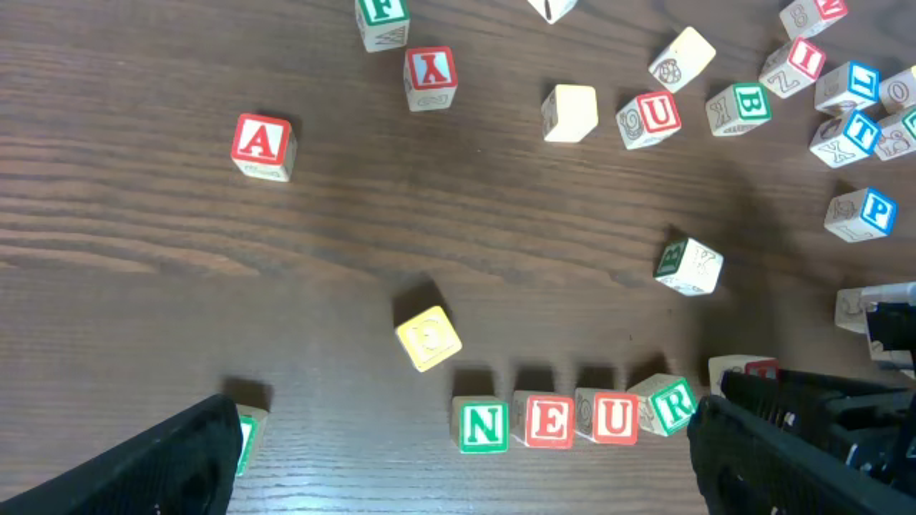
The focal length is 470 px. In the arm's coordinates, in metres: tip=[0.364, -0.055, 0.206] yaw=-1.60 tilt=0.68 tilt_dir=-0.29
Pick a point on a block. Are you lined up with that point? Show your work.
Block: pixel (427, 335)
Going straight down, the gripper lands at: (389, 372)
Gap right in the image ≈ 0.019 m
Gap up in the image ≈ 0.024 m
Image right, in the arm's axes = (cos(yaw), sin(yaw)) = (cos(-1.60), sin(-1.60)) = (-0.029, -1.000)
Image up, in the arm's axes = (-sin(yaw), cos(yaw)) = (1.000, -0.029)
Move = gap right · image right + gap up · image up = 0.019 · (-0.029, -1.000) + 0.024 · (1.000, -0.029) = (0.023, -0.020) m
Target = tip + move = (0.364, -0.055) + (0.023, -0.020) = (0.387, -0.075) m
Distance to move = √(0.023² + (-0.020)²) = 0.030 m
Lined up (within 0.02 m)? 0.030 ≥ 0.02, so no
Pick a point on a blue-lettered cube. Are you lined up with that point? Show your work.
Blue-lettered cube: pixel (860, 219)
Going straight down, the gripper lands at: (389, 372)
Gap right in the image ≈ 0.354 m
Gap up in the image ≈ 0.118 m
Image right, in the arm's axes = (cos(yaw), sin(yaw)) = (cos(-1.60), sin(-1.60)) = (-0.029, -1.000)
Image up, in the arm's axes = (-sin(yaw), cos(yaw)) = (1.000, -0.029)
Move = gap right · image right + gap up · image up = 0.354 · (-0.029, -1.000) + 0.118 · (1.000, -0.029) = (0.108, -0.357) m
Target = tip + move = (0.364, -0.055) + (0.108, -0.357) = (0.472, -0.412) m
Distance to move = √(0.108² + (-0.357)²) = 0.373 m
Lined up (within 0.02 m)? 0.373 ≥ 0.02, so no
